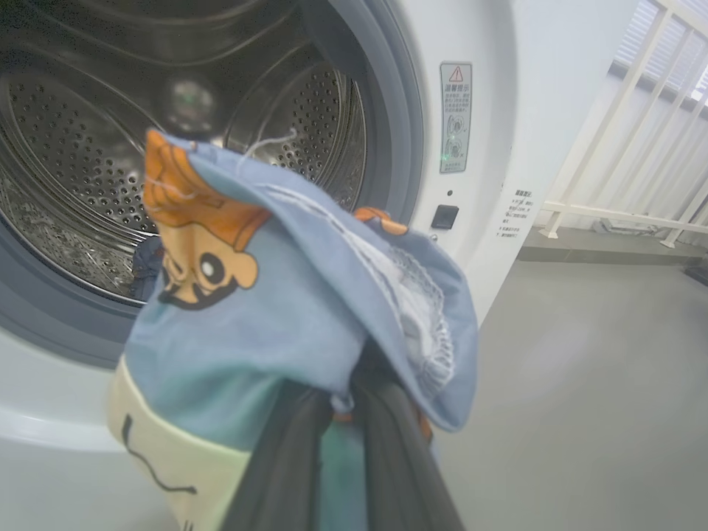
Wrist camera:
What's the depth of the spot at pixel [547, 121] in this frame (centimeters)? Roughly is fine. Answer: 28
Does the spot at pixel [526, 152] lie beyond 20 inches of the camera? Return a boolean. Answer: False
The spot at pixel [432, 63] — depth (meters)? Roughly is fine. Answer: 0.24
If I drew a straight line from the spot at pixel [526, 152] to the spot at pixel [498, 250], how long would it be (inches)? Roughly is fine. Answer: 4
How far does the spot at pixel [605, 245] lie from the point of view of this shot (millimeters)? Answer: 1538
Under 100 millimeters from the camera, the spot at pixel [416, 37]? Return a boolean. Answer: False
